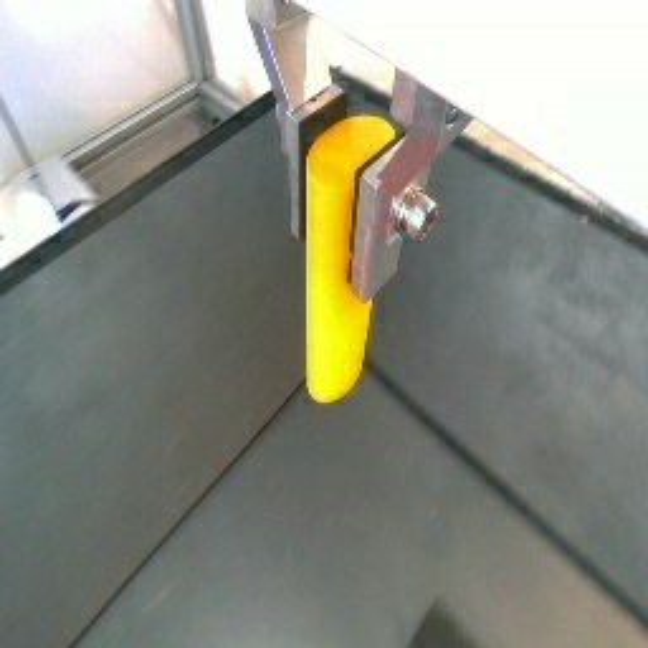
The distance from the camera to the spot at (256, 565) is 14 inches.
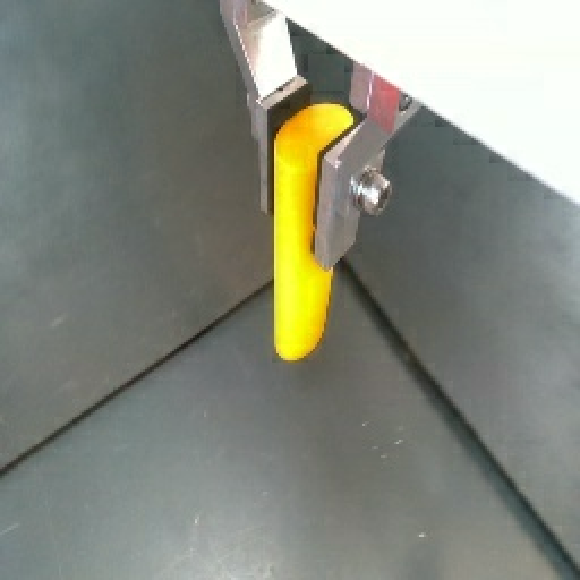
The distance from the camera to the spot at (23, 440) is 9 inches.
